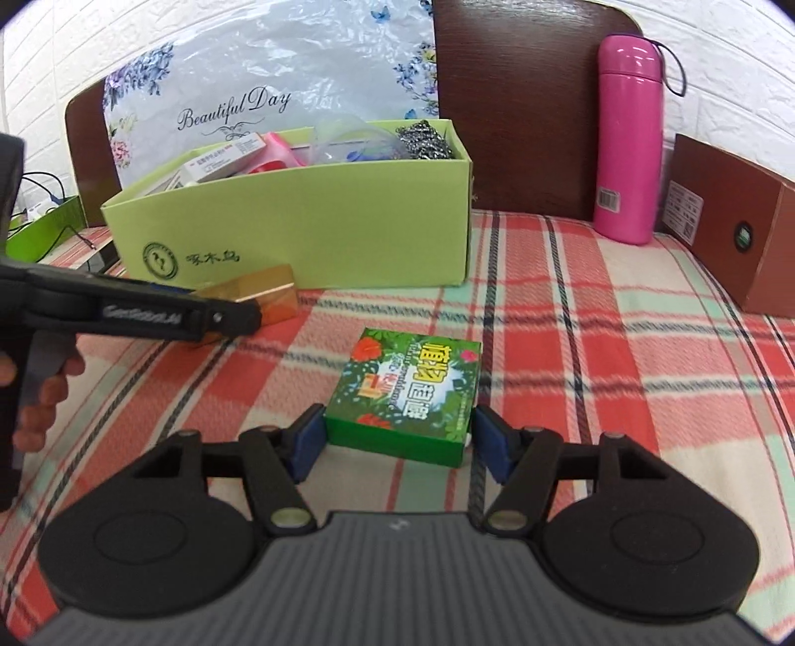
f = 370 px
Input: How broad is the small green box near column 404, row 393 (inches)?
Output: 2.1 inches
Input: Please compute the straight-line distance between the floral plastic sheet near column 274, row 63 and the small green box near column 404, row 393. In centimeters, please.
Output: 37.3 centimeters
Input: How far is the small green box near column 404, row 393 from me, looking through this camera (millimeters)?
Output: 137 millimeters
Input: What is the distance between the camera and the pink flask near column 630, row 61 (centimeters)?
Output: 20.5 centimeters
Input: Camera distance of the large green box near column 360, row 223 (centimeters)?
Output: 21.8 centimeters
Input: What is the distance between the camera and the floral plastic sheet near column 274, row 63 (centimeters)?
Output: 30.9 centimeters
